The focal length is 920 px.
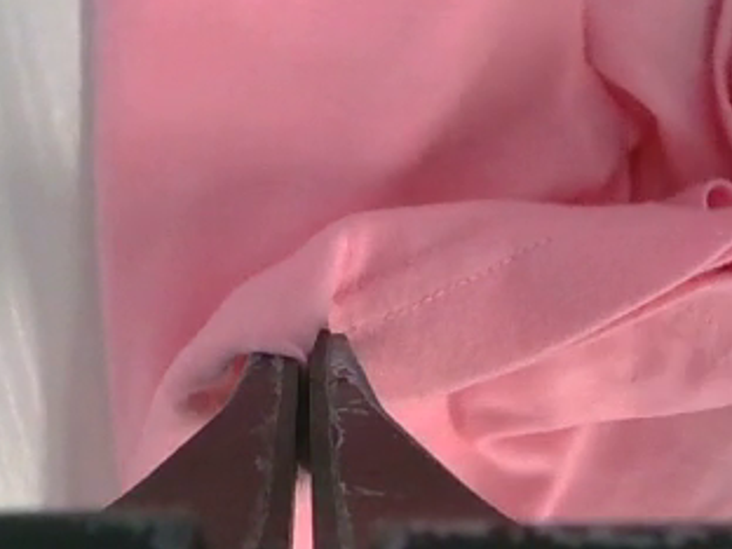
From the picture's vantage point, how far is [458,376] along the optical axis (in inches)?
6.08

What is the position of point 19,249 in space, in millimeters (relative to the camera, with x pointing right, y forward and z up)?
(-58, 149, 4)

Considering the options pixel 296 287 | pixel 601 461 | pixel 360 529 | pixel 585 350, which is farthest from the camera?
pixel 601 461

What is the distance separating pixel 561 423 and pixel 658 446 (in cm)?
4.0

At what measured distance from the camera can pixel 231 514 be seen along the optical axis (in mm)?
76

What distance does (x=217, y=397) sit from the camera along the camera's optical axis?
0.478 feet

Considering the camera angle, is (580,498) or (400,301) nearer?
(400,301)

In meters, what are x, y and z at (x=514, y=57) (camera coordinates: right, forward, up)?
(0.027, 0.167, 0.040)

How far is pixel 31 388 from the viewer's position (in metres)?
0.158

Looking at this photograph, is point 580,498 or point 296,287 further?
point 580,498

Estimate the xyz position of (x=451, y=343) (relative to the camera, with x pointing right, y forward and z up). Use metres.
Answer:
(0.014, 0.153, -0.011)

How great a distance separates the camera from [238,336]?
143 mm

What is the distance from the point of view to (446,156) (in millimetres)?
165

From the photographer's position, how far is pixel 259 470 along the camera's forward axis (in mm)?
88

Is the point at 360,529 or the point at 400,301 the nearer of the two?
the point at 360,529

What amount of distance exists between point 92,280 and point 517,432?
88 millimetres

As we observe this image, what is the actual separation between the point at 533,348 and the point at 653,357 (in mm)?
36

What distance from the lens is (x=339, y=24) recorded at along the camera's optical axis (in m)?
0.150

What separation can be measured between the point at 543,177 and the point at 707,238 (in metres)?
0.032

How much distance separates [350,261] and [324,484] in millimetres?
63

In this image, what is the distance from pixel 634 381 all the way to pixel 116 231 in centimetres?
10.4

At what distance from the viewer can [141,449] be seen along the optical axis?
0.540 ft

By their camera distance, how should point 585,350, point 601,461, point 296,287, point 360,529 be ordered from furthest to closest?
point 601,461 > point 585,350 > point 296,287 > point 360,529
